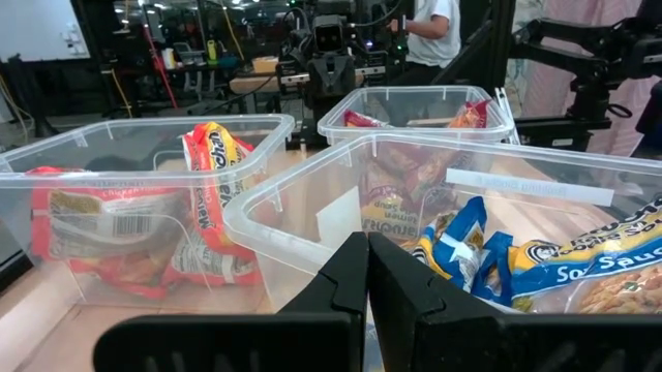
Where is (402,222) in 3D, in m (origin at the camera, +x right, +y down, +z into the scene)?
(0.068, 0.033, 0.332)

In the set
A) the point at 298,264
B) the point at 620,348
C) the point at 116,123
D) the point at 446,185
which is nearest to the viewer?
the point at 620,348

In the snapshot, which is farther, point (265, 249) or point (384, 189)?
point (384, 189)

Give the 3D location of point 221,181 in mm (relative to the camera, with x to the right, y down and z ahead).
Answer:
(-80, -5, 238)

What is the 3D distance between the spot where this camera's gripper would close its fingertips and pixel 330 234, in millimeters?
151

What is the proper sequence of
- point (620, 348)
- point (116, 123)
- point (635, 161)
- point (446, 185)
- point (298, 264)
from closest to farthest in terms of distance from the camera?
1. point (620, 348)
2. point (298, 264)
3. point (635, 161)
4. point (446, 185)
5. point (116, 123)

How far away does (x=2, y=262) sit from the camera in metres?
0.377

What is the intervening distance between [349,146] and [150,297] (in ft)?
0.787

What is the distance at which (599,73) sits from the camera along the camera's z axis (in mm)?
727

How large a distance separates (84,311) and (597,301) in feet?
1.369

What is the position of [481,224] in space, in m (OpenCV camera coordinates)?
(0.110, 0.027, 0.250)

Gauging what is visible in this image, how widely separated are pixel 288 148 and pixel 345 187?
1.614 feet

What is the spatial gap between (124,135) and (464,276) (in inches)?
16.71

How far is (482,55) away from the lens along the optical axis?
72.7 centimetres

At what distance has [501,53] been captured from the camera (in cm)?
70.9

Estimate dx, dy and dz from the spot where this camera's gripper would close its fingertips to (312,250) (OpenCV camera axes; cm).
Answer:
(-2.0, 0.9, 4.5)

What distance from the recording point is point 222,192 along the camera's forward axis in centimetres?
24.7

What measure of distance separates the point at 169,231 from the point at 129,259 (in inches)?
2.16

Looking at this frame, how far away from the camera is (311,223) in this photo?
0.247m

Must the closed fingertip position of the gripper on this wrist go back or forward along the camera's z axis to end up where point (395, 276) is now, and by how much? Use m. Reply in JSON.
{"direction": "back", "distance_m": 0.036}

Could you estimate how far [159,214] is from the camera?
263mm

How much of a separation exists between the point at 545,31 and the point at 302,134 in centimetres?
58.8

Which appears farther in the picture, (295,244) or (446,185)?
(446,185)

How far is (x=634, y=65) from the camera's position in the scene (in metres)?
0.672

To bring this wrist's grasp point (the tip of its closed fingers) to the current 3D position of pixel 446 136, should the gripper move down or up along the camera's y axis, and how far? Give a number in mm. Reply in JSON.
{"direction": "up", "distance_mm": 65}

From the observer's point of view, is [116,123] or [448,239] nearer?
[448,239]

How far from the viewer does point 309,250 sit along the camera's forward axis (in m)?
0.154
